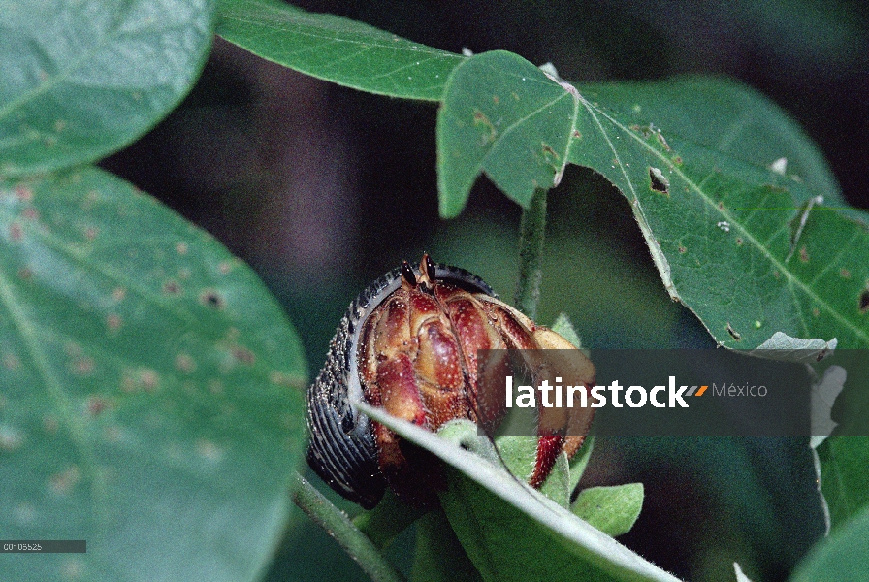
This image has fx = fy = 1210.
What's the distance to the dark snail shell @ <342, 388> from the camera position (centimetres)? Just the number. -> 15.2
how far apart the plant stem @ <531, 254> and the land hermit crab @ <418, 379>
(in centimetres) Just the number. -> 2.1
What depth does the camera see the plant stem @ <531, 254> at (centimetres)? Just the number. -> 15.2
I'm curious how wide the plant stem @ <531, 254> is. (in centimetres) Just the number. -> 0.3
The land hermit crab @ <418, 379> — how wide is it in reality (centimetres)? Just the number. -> 3.2
